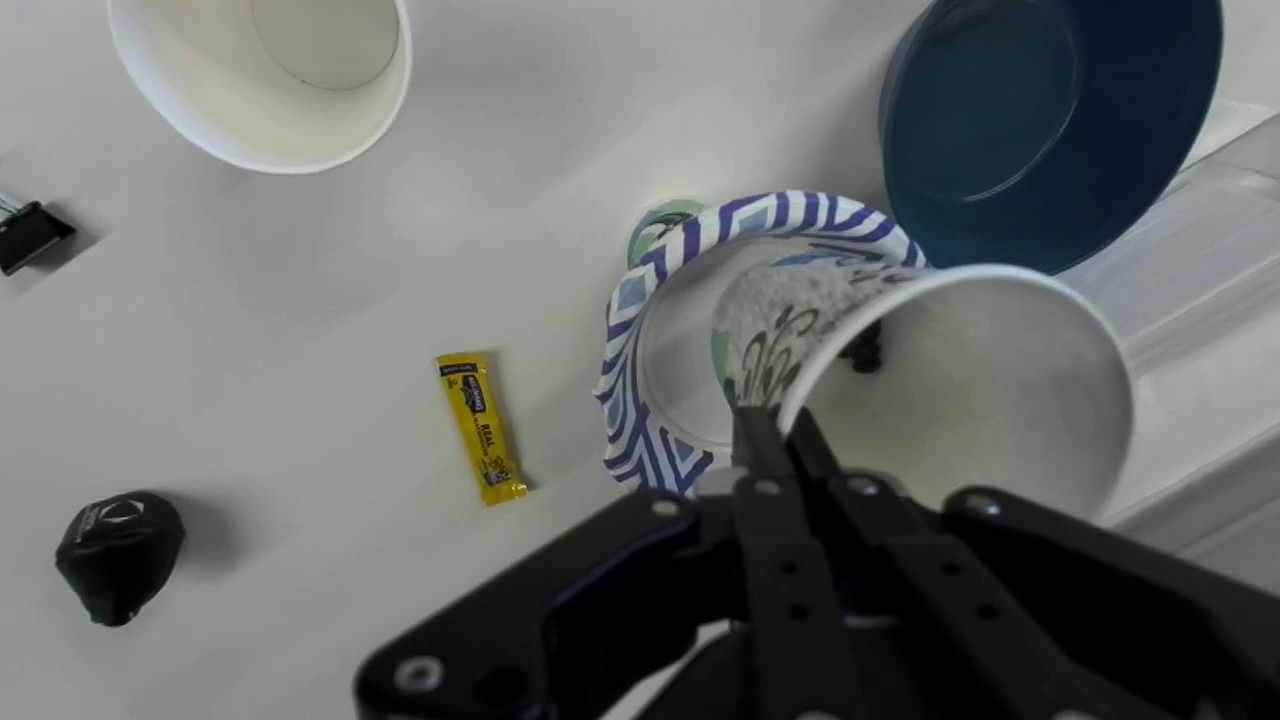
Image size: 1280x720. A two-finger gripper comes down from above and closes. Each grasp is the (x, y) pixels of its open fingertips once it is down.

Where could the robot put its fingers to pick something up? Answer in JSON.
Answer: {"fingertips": [[48, 521], [195, 567]]}

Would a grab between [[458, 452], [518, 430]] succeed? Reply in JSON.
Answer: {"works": true}

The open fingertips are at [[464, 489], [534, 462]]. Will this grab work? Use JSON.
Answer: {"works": true}

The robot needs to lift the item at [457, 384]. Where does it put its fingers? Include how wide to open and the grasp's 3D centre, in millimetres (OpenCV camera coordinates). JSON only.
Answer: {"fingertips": [[446, 437], [521, 418]], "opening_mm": 46, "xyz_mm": [-98, 38, 449]}

